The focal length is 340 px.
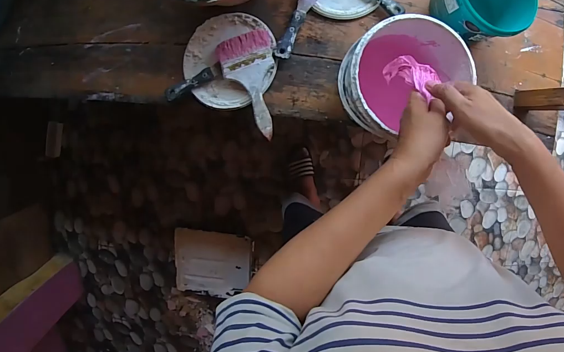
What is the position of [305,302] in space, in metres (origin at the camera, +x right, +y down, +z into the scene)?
(0.021, 0.140, 0.363)

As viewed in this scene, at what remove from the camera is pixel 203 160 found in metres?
1.364

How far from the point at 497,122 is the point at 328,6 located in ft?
1.355

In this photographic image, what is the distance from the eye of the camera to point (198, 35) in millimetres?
596

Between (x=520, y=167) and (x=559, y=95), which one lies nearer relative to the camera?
(x=520, y=167)

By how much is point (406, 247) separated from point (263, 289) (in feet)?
0.580

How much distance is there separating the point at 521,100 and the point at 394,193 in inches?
18.15

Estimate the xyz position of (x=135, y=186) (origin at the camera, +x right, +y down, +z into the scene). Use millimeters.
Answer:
(-659, 46, 1414)

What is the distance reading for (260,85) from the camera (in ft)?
1.956

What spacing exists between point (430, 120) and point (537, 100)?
358mm

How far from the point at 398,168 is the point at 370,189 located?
0.038 meters

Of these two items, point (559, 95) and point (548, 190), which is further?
point (559, 95)

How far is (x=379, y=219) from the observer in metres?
0.365

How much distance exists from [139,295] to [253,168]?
2.987 feet

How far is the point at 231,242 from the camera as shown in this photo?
1406 millimetres

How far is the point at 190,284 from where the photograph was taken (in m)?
1.452

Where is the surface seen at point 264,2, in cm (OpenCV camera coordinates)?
(-5.2, -32.8, 59.9)

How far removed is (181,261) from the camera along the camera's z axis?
1.426m

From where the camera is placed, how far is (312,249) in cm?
36.4

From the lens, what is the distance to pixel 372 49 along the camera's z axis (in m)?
0.546
